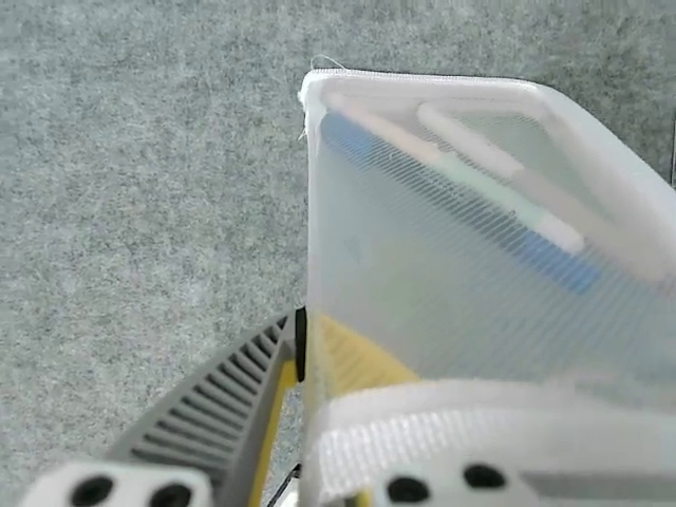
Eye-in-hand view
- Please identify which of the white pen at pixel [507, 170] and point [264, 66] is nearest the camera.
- The white pen at pixel [507, 170]
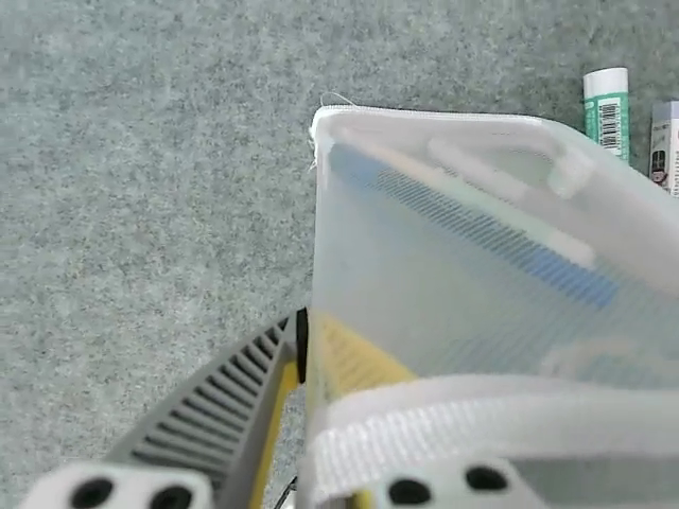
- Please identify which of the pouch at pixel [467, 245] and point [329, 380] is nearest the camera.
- Point [329, 380]
